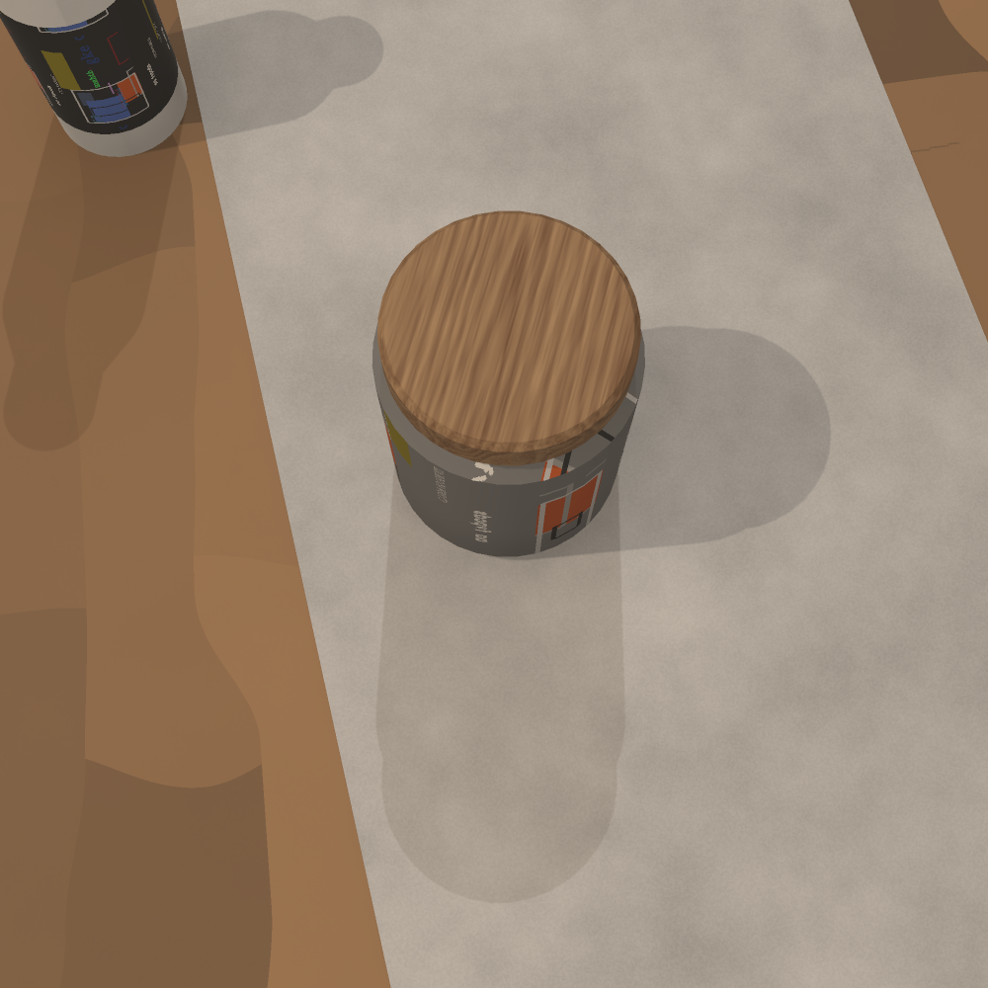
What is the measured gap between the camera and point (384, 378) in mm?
353

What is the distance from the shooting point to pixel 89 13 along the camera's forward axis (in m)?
0.403

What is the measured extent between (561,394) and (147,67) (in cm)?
21.5

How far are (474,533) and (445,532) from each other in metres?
0.018

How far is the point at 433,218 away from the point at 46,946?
0.278 m

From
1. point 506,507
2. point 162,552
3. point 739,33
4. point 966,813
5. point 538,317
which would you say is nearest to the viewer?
point 538,317

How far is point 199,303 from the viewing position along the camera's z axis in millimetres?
457

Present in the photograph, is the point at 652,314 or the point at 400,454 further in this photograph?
the point at 652,314

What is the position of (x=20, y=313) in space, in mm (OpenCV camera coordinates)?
(-170, -65, 456)

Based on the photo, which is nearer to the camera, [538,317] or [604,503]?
[538,317]

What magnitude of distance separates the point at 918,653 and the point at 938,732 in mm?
26

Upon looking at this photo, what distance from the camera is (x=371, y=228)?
0.465m

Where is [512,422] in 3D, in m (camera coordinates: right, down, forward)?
(0.005, -0.019, 0.331)

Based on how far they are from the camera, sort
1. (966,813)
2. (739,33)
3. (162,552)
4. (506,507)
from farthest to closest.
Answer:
(739,33), (162,552), (966,813), (506,507)

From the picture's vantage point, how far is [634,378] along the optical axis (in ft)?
1.159

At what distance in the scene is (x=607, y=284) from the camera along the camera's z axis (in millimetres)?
343

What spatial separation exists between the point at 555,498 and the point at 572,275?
6.5 cm

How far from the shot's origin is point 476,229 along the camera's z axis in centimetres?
34.8

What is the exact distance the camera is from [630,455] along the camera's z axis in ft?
1.439

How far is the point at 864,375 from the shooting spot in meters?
0.447

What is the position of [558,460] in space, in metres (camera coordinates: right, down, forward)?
(0.018, -0.009, 0.345)

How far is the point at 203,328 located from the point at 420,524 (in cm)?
10.8

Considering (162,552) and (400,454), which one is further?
(162,552)
